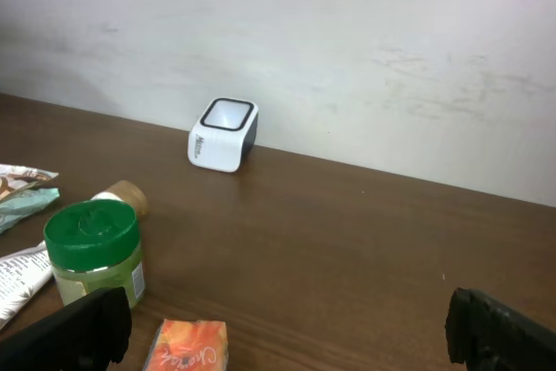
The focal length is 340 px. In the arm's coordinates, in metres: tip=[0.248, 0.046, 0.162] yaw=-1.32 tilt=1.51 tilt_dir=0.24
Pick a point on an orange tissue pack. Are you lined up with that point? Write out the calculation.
Orange tissue pack: pixel (188, 348)
Going straight down, the gripper lands: below the picture
Offset right in the picture ~ -0.054 m
Offset up in the picture ~ 0.089 m
Picture right, in the arm's axes = (cos(yaw), sin(yaw)) = (cos(-1.32), sin(-1.32)) = (0.248, -0.969)
Picture up, in the arm's axes = (-sin(yaw), cos(yaw)) = (0.969, 0.248)
Move = offset right * picture right + offset up * picture up = -0.054 * (0.248, -0.969) + 0.089 * (0.969, 0.248) = (0.073, 0.074) m
Target = tip + move = (0.248, 0.046) + (0.073, 0.074) = (0.321, 0.120) m
Distance to move = sqrt(0.073**2 + 0.074**2) = 0.104 m
Lined up (within 0.02 m)? 0.104 >= 0.02, so no
